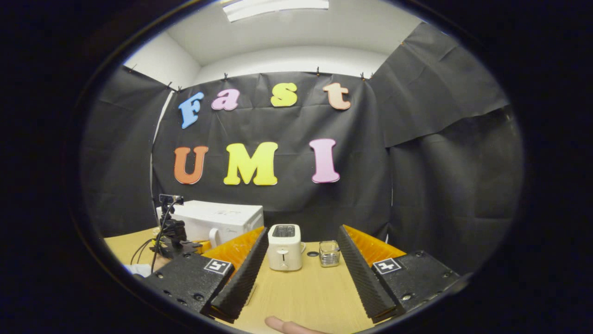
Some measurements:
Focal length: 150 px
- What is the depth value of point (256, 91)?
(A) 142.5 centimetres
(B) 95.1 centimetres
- B
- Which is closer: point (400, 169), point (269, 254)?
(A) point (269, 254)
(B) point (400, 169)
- A
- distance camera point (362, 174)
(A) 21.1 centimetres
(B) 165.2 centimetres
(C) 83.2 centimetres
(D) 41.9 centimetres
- C
